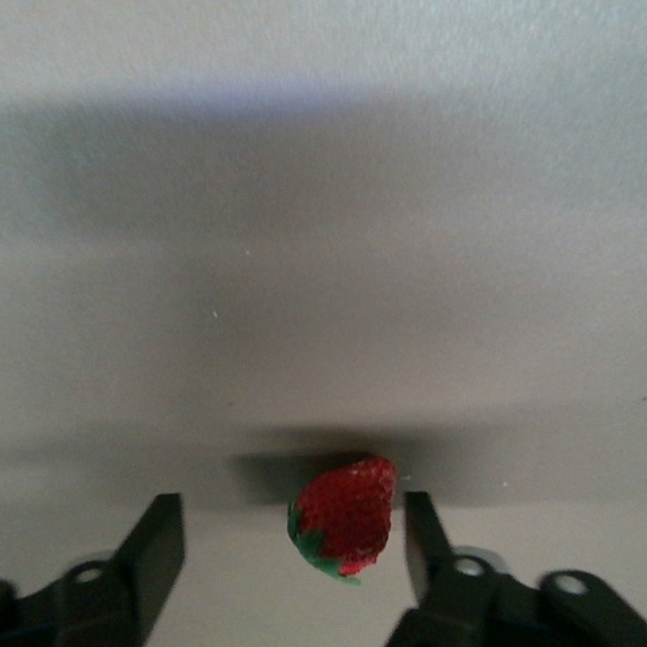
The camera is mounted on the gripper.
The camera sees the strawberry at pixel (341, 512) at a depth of 5.7 inches.
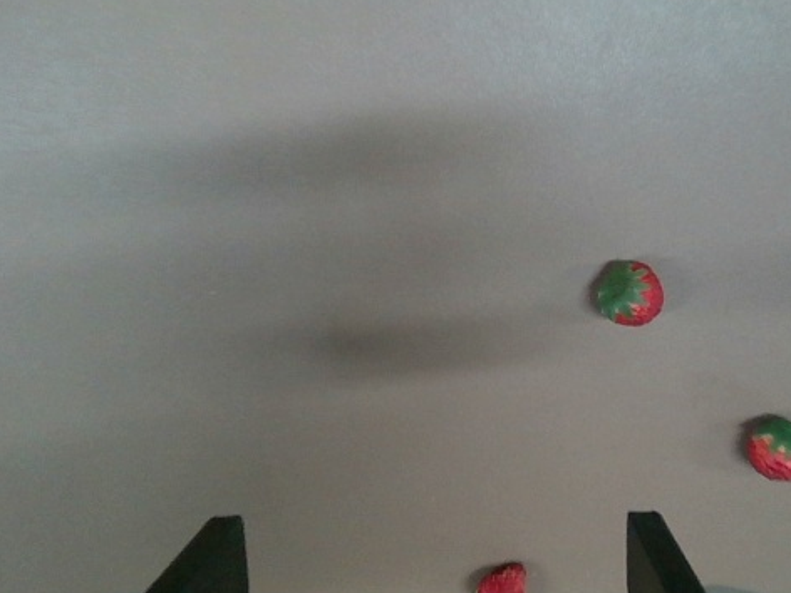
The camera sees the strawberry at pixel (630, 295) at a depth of 12.6 inches.
